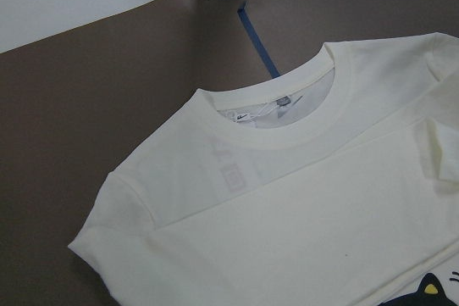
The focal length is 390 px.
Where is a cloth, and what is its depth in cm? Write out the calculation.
Location: (298, 195)
Edge pixels: (236, 89), (375, 304)
Size in the image = √((375 − 236)² + (304 − 89)²) = 256 px
Physical size ≈ 26.7 cm
Depth = focal length × physical size / size in the image = 390 × 26.7 / 256 = 40.7 cm
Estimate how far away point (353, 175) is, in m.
0.41
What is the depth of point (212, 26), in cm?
49.5
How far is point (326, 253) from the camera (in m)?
0.38
